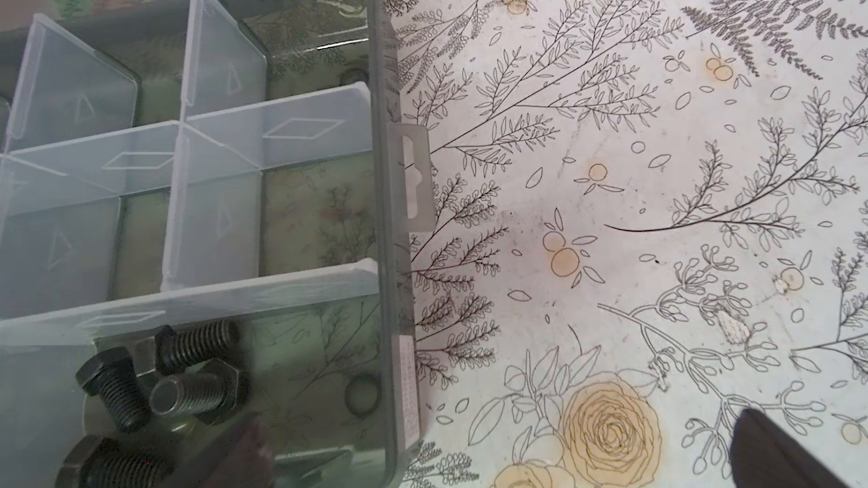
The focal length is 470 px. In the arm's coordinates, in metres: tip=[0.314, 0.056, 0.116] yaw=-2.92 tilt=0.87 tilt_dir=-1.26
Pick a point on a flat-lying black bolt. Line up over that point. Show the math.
Flat-lying black bolt: at (104, 376)
Where the gripper would land: (532, 416)
Gap right in the image ≈ -0.174 m
Gap up in the image ≈ 0.013 m
Image right, in the arm's axes = (cos(yaw), sin(yaw)) = (cos(-2.92), sin(-2.92)) = (-0.976, -0.220)
Image up, in the arm's axes = (-sin(yaw), cos(yaw)) = (0.220, -0.976)
Move = gap right × image right + gap up × image up = -0.174 × (-0.976, -0.220) + 0.013 × (0.220, -0.976) = (0.173, 0.026) m
Goal = tip + move = (0.314, 0.056) + (0.173, 0.026) = (0.487, 0.082) m
Distance to move = √(0.173² + 0.026²) = 0.175 m
Lined up before moving (within 0.02 m)? 0.175 ≥ 0.02, so no
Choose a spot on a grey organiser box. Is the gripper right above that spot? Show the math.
Grey organiser box: at (132, 151)
Where the gripper would land: (532, 416)
Gap right in the image ≈ -0.163 m
Gap up in the image ≈ 0.094 m
Image right, in the arm's axes = (cos(yaw), sin(yaw)) = (cos(-2.92), sin(-2.92)) = (-0.976, -0.220)
Image up, in the arm's axes = (-sin(yaw), cos(yaw)) = (0.220, -0.976)
Move = gap right × image right + gap up × image up = -0.163 × (-0.976, -0.220) + 0.094 × (0.220, -0.976) = (0.180, -0.056) m
Goal = tip + move = (0.314, 0.056) + (0.180, -0.056) = (0.494, 0.000) m
Distance to move = √(0.180² + (-0.056)²) = 0.189 m
Lined up (within 0.02 m)? 0.189 ≥ 0.02, so no
